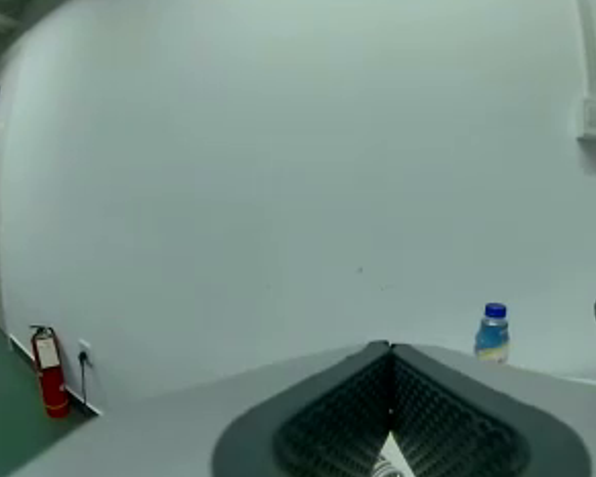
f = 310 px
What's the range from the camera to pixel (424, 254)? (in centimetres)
The camera is 67.0 cm from pixel (424, 254).
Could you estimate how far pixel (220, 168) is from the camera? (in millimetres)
I'd say 920 mm.
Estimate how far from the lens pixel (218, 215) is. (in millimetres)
Somewhere near 932 mm.
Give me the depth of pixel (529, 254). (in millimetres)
Depth: 561 mm.
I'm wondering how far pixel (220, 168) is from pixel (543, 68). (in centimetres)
I'd say 91.2 cm.
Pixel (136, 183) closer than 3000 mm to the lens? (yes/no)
Yes
